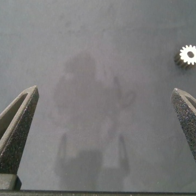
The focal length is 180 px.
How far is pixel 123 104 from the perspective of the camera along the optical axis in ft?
1.124

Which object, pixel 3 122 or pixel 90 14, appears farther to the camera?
pixel 90 14

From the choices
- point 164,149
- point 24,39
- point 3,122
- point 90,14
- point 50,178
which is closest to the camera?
point 3,122

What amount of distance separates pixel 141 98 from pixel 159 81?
0.053 m

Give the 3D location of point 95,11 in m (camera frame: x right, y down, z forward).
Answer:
(-0.006, -0.191, 0.389)

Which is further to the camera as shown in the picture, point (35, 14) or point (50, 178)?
point (35, 14)

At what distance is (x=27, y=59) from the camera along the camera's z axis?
35.1cm

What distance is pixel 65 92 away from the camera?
34.1 cm

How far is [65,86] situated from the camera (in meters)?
0.344

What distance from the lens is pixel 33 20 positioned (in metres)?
0.374

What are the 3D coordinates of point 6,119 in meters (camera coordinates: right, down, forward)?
(-0.048, 0.011, 0.090)

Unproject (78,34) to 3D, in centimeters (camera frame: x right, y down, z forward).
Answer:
(-4.1, -13.5, 37.2)

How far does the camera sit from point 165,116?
34.2cm

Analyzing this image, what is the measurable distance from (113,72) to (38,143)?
0.197m

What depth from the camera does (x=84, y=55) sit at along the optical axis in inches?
14.24

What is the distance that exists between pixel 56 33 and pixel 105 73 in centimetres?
13.5

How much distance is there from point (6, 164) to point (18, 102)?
3.9 cm

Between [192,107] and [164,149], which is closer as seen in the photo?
[192,107]

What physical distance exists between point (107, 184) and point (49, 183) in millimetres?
102

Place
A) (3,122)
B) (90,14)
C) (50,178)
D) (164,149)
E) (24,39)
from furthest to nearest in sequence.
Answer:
(90,14)
(24,39)
(164,149)
(50,178)
(3,122)

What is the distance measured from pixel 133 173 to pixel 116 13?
0.330 m

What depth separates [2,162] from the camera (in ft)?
0.230

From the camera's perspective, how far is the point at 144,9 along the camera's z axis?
398 millimetres
